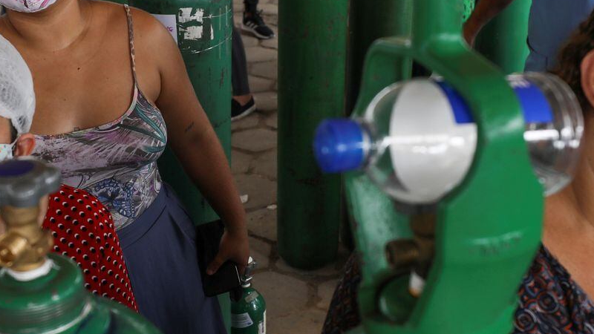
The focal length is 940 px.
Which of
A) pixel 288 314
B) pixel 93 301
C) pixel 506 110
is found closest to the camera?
pixel 506 110

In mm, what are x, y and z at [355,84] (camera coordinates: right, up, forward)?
(251, 353, 4084)

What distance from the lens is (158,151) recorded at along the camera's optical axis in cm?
217

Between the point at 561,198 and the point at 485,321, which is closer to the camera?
the point at 485,321

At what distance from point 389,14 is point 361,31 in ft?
0.50

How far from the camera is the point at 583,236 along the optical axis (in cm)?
135

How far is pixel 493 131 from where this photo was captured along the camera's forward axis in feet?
2.46

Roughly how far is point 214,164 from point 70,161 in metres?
0.42

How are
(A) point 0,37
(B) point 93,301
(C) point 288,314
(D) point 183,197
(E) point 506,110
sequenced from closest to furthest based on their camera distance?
(E) point 506,110
(B) point 93,301
(A) point 0,37
(D) point 183,197
(C) point 288,314

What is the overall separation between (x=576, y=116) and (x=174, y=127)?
159cm

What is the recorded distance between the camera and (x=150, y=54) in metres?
2.26

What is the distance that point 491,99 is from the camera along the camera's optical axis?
0.75 m

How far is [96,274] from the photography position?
1606mm

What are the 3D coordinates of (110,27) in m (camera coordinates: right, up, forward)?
(-0.45, 0.34, 2.27)

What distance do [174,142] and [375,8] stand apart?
5.42ft

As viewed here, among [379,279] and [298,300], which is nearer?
[379,279]

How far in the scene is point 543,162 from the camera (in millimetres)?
857

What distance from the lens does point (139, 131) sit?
6.97 ft

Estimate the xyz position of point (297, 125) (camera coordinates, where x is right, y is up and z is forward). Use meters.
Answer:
(0.00, 0.17, 3.79)

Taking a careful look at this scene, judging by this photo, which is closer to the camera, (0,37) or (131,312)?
(131,312)

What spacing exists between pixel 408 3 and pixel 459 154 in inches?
120

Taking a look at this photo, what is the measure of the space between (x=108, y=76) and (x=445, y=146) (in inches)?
60.4

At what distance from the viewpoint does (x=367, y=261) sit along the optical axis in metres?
0.88
